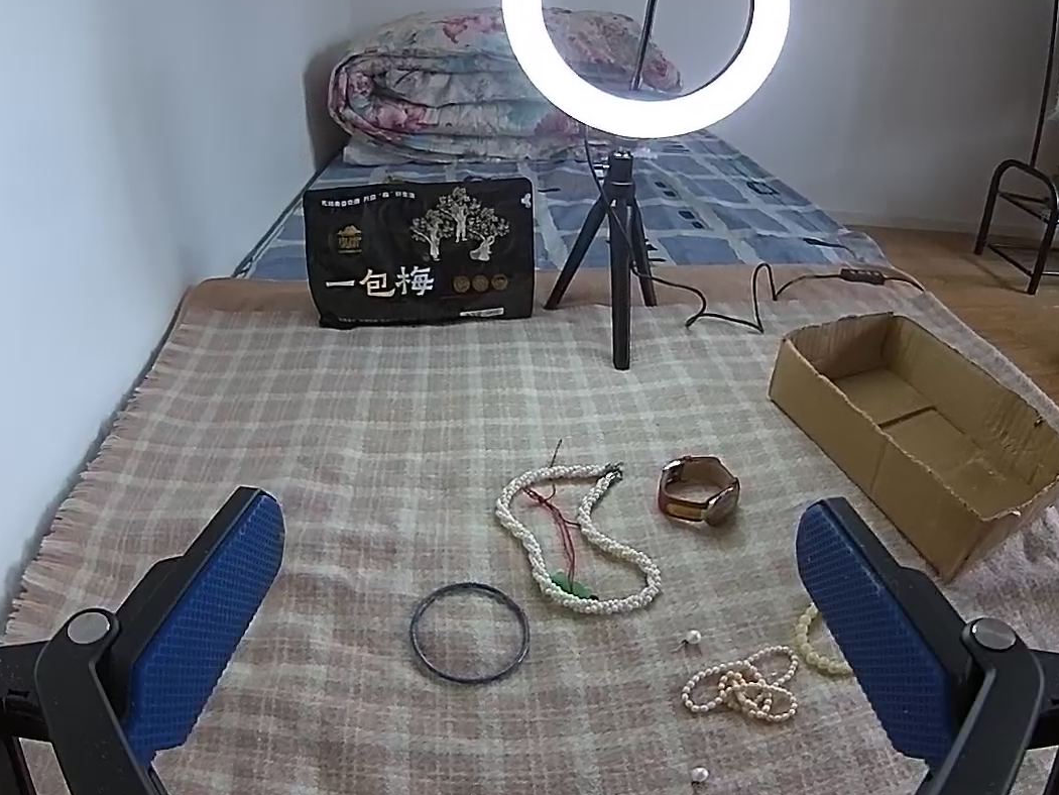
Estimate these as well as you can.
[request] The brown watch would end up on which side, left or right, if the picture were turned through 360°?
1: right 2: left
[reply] 1
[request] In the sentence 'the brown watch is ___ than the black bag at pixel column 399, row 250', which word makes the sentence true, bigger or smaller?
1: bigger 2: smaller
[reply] 2
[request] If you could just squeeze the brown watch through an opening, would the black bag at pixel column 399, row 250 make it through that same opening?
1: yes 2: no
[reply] 2
